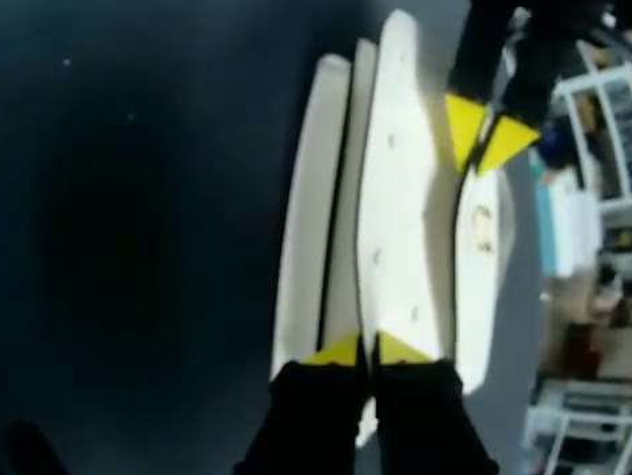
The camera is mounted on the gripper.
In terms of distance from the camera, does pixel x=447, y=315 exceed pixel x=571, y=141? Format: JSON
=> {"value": false}
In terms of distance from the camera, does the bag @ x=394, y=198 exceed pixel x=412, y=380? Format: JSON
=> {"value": true}
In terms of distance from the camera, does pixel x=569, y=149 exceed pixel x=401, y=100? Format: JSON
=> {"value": true}
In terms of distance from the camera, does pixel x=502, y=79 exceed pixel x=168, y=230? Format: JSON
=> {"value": true}
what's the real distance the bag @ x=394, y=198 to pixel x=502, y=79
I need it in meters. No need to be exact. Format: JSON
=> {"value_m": 0.42}
